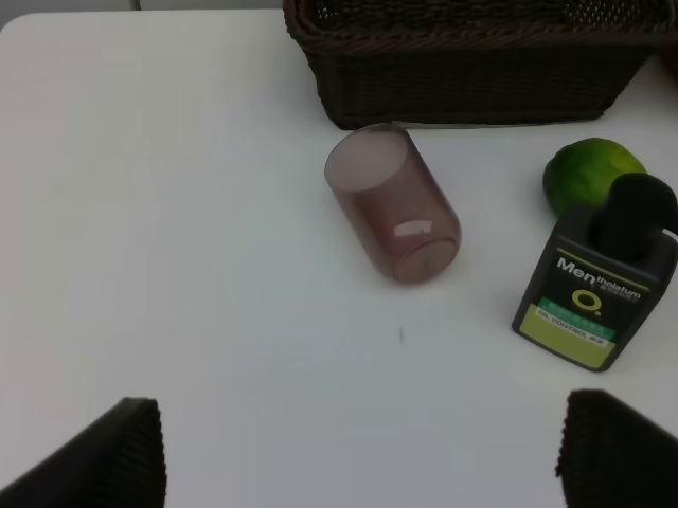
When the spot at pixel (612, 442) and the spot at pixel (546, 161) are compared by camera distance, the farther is the spot at pixel (546, 161).
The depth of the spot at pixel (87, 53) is 23 in.
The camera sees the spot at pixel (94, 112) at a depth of 21 in.
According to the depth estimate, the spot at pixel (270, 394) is 16 in from the camera.
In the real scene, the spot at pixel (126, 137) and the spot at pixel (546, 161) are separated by 13 in, point to point.
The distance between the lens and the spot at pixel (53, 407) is 15 in.
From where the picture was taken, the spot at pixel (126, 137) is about 21 in away.
